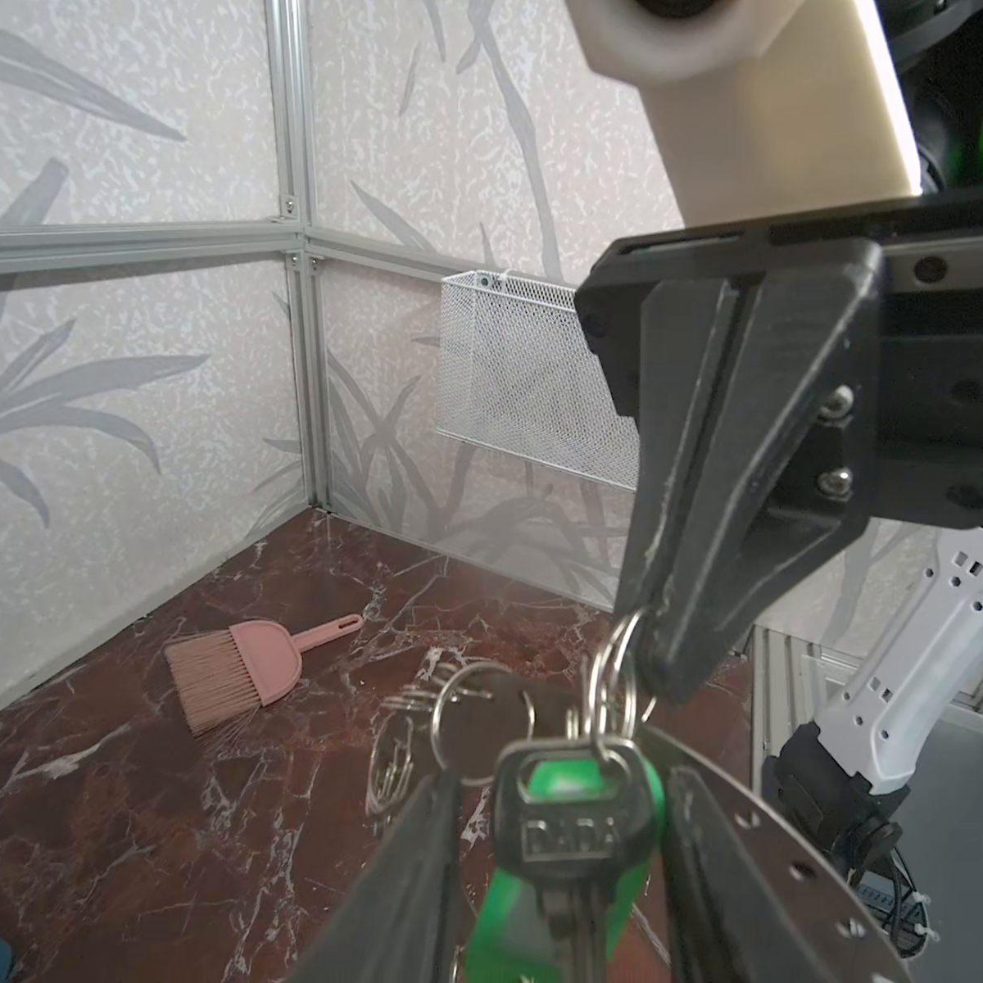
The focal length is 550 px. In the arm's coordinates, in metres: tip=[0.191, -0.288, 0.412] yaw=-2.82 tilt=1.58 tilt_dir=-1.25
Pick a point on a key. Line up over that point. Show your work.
Key: at (574, 837)
Spot straight below the gripper: (558, 801)
Gap right in the picture ≈ 0.002 m
Gap up in the picture ≈ -0.011 m
Picture right, in the arm's axes = (cos(yaw), sin(yaw)) = (cos(-2.82), sin(-2.82)) = (-0.949, -0.316)
Picture up, in the arm's axes = (-sin(yaw), cos(yaw)) = (0.316, -0.949)
Move = gap right × picture right + gap up × picture up = 0.002 × (-0.949, -0.316) + (-0.011) × (0.316, -0.949) = (-0.005, 0.010) m
Target = tip + move = (0.191, -0.288) + (-0.005, 0.010) = (0.186, -0.278) m
Distance to move = √((-0.005)² + 0.010²) = 0.011 m
Lined up before the move (within 0.02 m)? 0.011 < 0.02, so yes
